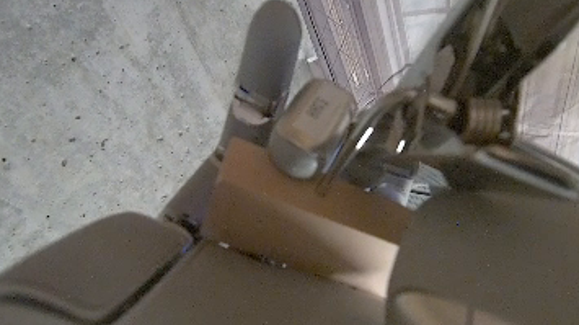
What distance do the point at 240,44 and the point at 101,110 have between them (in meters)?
0.316

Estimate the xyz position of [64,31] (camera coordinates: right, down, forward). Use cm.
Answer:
(-27.5, -14.8, 49.4)

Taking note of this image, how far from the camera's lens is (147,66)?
595 mm

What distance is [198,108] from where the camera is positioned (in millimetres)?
691

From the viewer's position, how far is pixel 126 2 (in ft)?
1.827

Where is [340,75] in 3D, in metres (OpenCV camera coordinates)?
(0.120, -0.180, 0.833)

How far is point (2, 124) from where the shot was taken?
0.450 metres

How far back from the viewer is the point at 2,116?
44.9cm

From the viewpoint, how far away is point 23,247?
1.560ft

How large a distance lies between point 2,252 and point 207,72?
395 millimetres

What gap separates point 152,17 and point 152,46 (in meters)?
0.040

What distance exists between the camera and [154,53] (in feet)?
1.975

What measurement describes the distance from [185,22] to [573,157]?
704 millimetres

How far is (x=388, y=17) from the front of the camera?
68.5cm

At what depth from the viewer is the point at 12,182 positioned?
0.461 m

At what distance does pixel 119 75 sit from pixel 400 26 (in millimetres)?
488

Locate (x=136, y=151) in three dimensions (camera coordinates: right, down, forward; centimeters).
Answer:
(-23.3, -1.4, 59.2)
